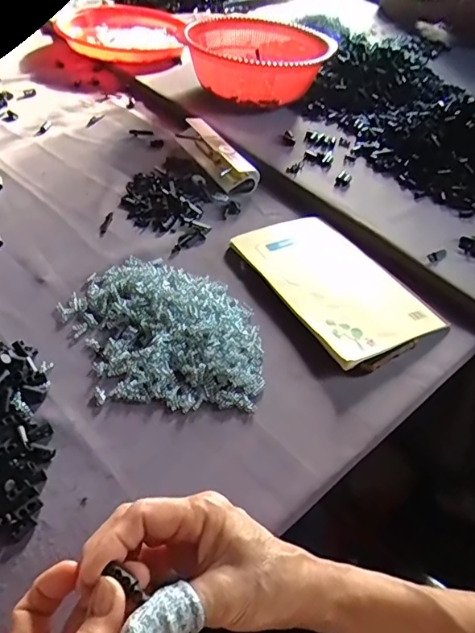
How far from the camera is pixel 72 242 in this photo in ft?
1.783

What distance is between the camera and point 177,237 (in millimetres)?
566

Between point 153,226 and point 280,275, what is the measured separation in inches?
6.62

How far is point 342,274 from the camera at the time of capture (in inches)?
20.93

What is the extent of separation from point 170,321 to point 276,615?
0.841 ft

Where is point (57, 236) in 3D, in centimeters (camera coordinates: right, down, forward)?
(-20.1, -8.9, 54.8)

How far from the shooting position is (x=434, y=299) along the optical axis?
539 millimetres

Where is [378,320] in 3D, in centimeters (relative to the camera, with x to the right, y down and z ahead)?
(13.9, 0.4, 48.3)

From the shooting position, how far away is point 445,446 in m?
0.717

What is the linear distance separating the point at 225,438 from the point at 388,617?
16.3 centimetres

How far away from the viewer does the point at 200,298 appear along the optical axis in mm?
470

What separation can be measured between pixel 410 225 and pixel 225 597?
0.493 metres

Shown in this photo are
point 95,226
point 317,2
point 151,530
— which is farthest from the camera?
point 317,2

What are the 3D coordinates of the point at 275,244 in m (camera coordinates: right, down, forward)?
(0.043, -0.082, 0.557)

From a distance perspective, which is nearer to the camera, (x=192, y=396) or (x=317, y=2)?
(x=192, y=396)

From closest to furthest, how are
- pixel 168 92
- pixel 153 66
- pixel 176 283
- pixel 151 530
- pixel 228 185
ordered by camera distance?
pixel 151 530, pixel 176 283, pixel 228 185, pixel 168 92, pixel 153 66

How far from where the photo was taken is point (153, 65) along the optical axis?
2.981ft

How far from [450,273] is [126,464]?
15.71 inches

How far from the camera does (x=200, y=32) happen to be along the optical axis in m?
0.838

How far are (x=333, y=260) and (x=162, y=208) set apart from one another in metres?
0.214

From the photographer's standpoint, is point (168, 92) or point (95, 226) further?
point (168, 92)

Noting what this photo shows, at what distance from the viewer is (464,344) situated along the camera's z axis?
493mm

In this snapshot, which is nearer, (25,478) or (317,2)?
(25,478)
